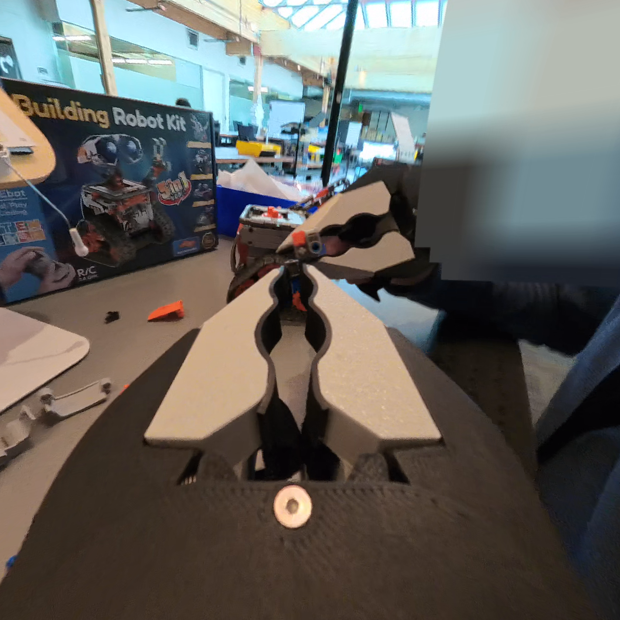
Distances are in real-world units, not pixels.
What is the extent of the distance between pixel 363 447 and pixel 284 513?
2.2 cm

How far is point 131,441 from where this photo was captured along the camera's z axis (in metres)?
0.062

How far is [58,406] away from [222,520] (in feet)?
0.867

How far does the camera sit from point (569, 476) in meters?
0.229

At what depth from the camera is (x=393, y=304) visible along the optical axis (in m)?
0.468

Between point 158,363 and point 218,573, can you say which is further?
point 158,363

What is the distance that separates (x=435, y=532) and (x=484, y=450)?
23 millimetres

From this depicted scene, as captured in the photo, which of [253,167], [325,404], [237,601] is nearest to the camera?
[237,601]

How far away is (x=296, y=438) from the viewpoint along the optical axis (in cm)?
22.6

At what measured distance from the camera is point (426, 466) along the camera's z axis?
0.200ft

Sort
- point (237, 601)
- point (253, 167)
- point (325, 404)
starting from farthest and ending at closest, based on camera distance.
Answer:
point (253, 167), point (325, 404), point (237, 601)

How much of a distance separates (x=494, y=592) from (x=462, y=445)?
25mm

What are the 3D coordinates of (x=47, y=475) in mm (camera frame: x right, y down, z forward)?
(-173, 108, 189)

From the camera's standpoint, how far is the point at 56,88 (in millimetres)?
296

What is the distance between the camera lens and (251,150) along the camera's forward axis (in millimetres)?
2656

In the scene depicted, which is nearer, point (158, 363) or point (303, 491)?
point (303, 491)

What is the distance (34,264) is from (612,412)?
1.843 ft

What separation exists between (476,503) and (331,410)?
31 millimetres

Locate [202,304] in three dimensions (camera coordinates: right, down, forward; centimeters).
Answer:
(-14.6, -0.8, 39.0)

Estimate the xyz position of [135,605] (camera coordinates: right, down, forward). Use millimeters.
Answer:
(-23, 39, 40)

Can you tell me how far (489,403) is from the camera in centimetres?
28.1

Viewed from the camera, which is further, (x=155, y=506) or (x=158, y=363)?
(x=158, y=363)

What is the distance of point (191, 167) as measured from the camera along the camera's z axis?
1.494 feet
